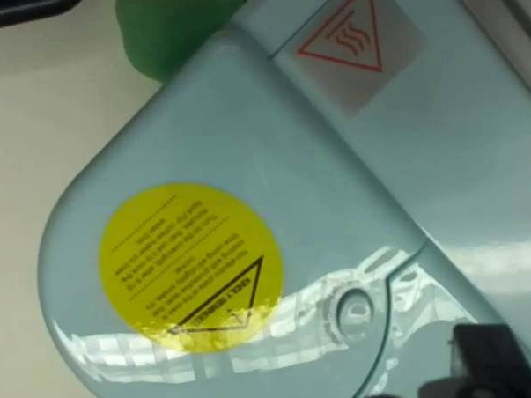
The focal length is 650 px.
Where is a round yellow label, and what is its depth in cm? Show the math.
Position in the image: (190, 260)
Opposite edges: (99, 267), (282, 267)
Size in the image = 282 − 99 = 183 px
True size ≈ 6.4 cm
Depth = focal length × true size / size in the image = 650 × 6.4 / 183 = 22.7 cm
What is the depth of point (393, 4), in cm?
20.1
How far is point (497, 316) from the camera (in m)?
0.243
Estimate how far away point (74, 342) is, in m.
0.238
